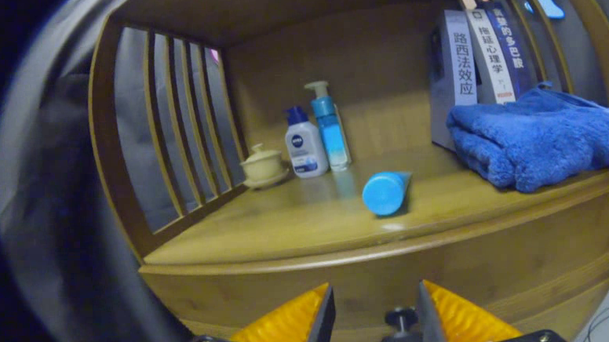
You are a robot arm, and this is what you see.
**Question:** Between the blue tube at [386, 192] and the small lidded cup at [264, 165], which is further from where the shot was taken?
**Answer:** small lidded cup

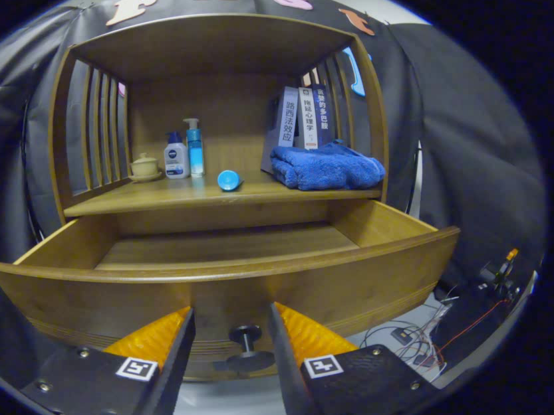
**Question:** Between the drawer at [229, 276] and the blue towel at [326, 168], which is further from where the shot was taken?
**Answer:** blue towel

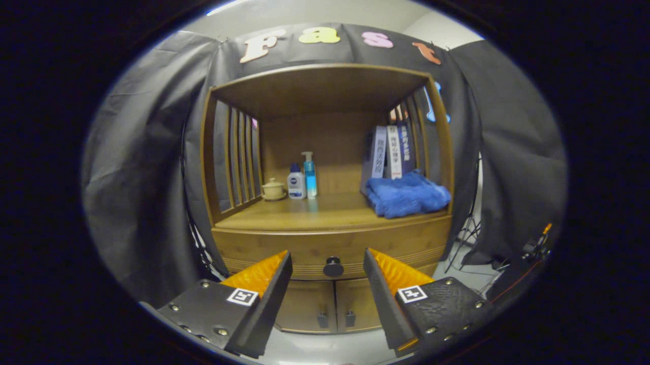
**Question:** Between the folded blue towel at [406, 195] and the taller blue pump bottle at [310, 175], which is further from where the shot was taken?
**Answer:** taller blue pump bottle

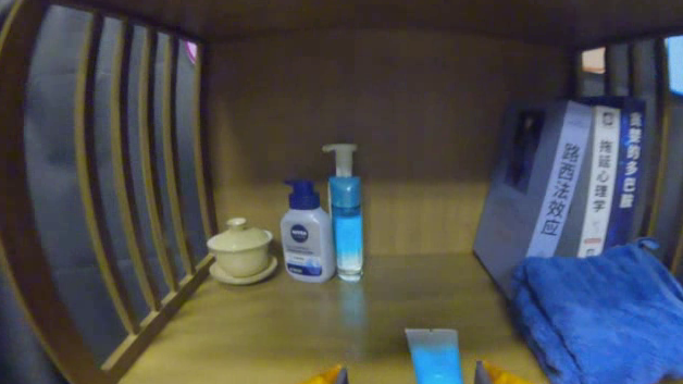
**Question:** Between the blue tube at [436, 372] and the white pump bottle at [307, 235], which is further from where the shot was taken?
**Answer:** white pump bottle

